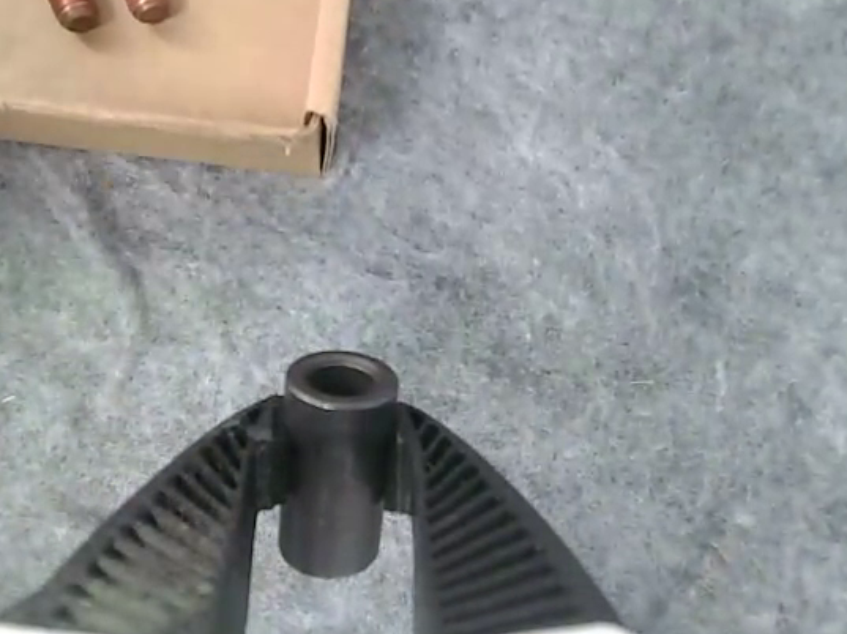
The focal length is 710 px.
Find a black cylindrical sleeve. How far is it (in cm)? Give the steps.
Pixel: (336, 481)
Endpoints: (331, 578), (341, 353)
Span in pixels = √((341 − 331)² + (578 − 353)²) = 225 px
Physical span ≈ 4.0 cm
Depth = focal length × physical span / span in pixels = 710 × 4.0 / 225 = 12.6 cm
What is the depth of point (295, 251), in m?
0.17
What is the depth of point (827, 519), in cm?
17.1
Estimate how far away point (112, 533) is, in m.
0.09
